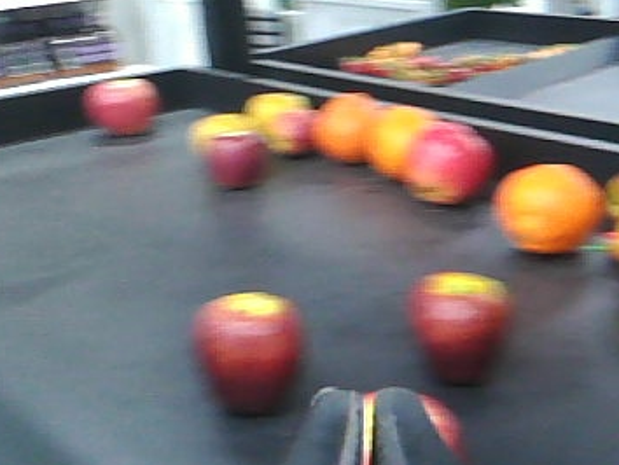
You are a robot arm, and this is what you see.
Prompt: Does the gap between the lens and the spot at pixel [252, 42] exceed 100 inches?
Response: No.

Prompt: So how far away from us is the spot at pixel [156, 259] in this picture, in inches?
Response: I'd estimate 35.8 inches.

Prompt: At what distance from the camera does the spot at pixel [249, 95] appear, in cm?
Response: The camera is 144.0 centimeters from the spot at pixel [249, 95].

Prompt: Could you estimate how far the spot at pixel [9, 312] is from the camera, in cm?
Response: It's roughly 80.9 centimeters from the lens.

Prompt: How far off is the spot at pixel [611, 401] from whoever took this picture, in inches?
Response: Estimated at 24.2 inches.

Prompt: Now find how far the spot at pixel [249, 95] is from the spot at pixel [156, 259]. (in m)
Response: 0.591 meters or so.

